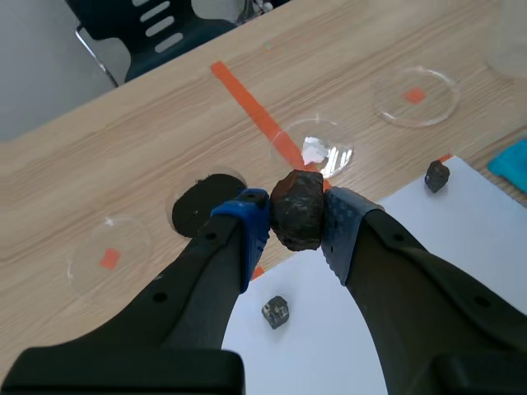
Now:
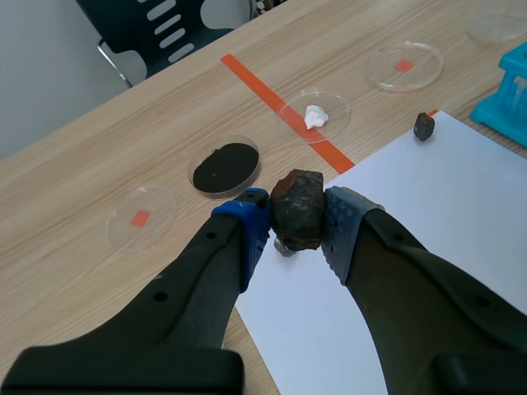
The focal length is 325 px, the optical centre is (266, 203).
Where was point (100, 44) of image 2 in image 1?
[78, 30]
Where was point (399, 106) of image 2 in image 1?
[409, 145]
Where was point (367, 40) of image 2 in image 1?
[374, 60]
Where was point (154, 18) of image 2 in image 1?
[140, 4]
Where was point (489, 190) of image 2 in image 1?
[508, 262]
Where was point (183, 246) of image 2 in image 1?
hidden
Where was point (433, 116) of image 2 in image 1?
[446, 162]
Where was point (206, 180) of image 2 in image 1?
[186, 218]
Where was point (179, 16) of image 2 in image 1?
[167, 2]
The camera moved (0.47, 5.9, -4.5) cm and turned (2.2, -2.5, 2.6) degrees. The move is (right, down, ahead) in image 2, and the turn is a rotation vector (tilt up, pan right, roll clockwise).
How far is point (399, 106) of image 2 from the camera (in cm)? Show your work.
In image 1: (409, 145)
Lens distortion: small
Corrected for the turn = (409, 145) rotated by (-2.2, 2.5, -2.6) degrees = (423, 150)
Shift in y = 150 - 106 = 44 px
Pixels from centre = 150 - 203 = -53 px
Depth = (focal length * move down - pixels from centre * move ahead) / shift = (325 * 5.9 - (-53) * (-4.5)) / 44 = (1917.5 - 238.5) / 44 = 1679 / 44 = 38.2 cm
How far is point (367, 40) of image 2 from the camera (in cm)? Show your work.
In image 1: (374, 60)
Lens distortion: small
Corrected for the turn = (374, 60) rotated by (-2.2, 2.5, -2.6) degrees = (382, 68)
Shift in y = 68 - 40 = 28 px
Pixels from centre = 68 - 203 = -135 px
Depth = (focal length * move down - pixels from centre * move ahead) / shift = (325 * 5.9 - (-135) * (-4.5)) / 28 = (1917.5 - 607.5) / 28 = 1310 / 28 = 46.8 cm
